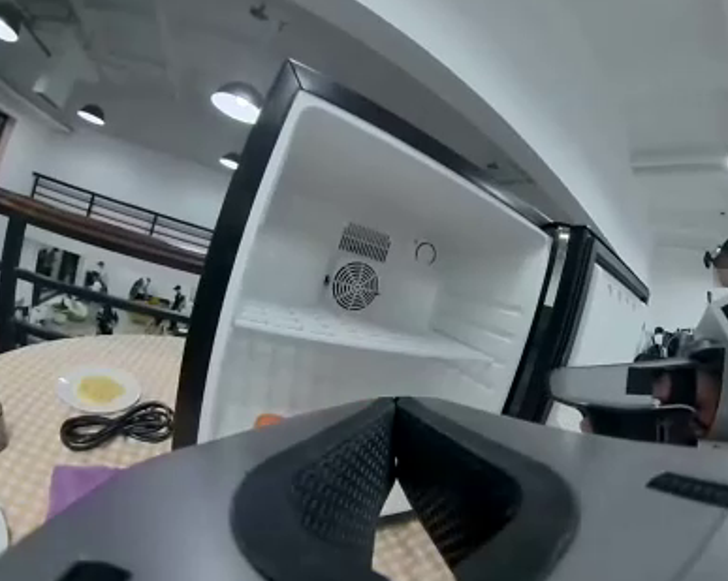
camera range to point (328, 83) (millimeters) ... 188
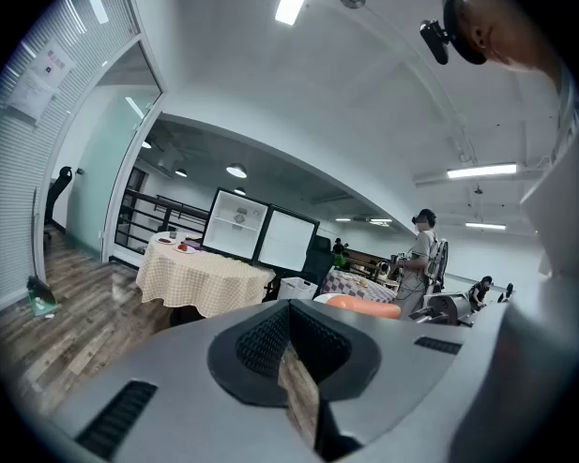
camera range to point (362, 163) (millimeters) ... 2199
